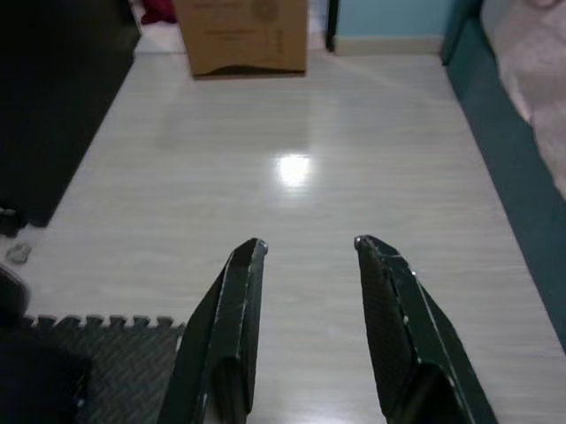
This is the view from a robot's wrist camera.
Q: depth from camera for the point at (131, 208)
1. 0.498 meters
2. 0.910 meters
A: 2
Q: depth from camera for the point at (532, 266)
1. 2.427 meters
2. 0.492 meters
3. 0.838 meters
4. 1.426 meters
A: 3
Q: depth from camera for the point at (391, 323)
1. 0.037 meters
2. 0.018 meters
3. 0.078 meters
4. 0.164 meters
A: 3
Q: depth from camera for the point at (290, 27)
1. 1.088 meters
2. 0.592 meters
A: 1
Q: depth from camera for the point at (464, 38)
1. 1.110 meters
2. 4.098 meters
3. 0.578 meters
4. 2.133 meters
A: 1
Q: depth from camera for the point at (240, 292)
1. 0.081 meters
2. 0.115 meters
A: 1
